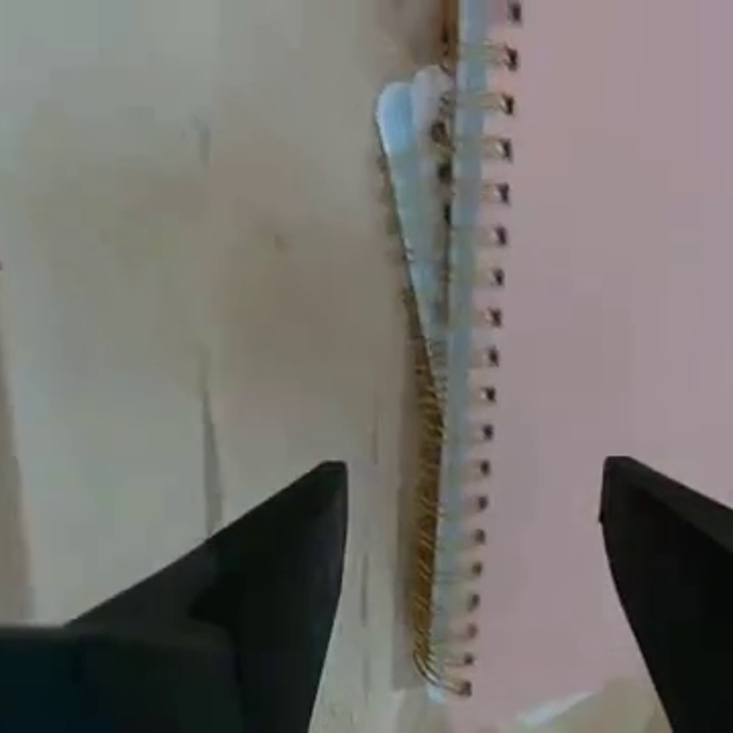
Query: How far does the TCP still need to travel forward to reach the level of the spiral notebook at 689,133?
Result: about 7.7 centimetres
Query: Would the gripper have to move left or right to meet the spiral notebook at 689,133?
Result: right
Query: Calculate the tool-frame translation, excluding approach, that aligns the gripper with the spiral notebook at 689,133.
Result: 5.8 centimetres right, 5.4 centimetres up
